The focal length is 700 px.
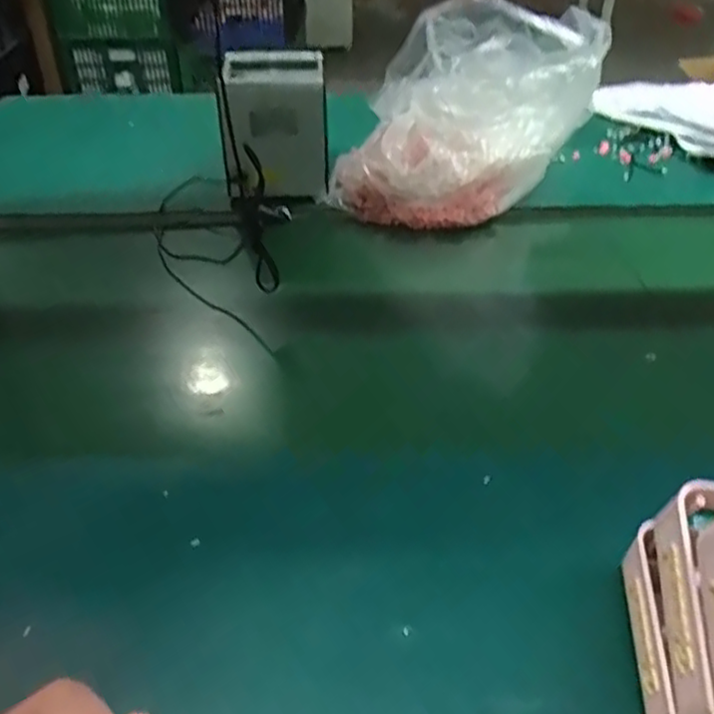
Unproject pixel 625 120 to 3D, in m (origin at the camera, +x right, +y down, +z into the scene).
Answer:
(0.396, -0.349, 1.027)

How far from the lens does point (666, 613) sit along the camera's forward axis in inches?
14.82

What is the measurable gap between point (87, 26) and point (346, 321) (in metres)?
1.84

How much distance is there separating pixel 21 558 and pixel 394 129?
588 mm

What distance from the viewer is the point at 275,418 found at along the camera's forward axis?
0.59 meters

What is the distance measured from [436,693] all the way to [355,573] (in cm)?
8.8

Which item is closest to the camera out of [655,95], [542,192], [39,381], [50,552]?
[50,552]

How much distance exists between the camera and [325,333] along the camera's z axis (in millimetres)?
632

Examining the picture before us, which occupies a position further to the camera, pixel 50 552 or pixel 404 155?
pixel 404 155

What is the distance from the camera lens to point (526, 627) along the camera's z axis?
44.2 centimetres

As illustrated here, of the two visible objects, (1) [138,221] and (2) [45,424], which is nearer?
(2) [45,424]

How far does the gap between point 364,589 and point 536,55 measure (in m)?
0.57

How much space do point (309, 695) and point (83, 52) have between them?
220.3 cm

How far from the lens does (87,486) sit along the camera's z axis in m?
0.52

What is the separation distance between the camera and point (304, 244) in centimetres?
81.9

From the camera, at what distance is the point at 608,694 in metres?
0.41

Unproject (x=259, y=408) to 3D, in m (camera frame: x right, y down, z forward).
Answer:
(-0.084, 0.044, 0.600)

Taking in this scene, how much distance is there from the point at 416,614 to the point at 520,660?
0.07 meters

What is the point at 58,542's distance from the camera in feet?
1.74

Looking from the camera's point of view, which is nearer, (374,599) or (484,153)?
(374,599)

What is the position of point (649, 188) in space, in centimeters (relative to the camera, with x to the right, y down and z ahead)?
(37.7, -21.7, 89.7)

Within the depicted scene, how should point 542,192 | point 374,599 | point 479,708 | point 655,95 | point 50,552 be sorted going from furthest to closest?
point 655,95
point 542,192
point 50,552
point 374,599
point 479,708

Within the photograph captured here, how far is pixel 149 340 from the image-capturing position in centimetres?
78.1
